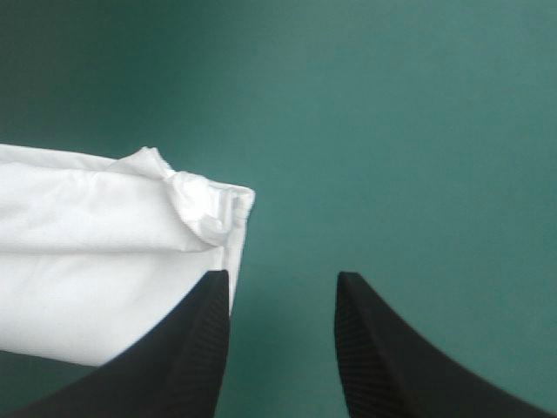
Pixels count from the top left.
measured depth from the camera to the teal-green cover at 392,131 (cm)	36.0
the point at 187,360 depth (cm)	7.6
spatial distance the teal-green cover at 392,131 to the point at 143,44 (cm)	22.2
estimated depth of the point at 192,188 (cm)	28.0
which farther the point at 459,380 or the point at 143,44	point at 143,44
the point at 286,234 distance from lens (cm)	33.4
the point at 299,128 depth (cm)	35.6
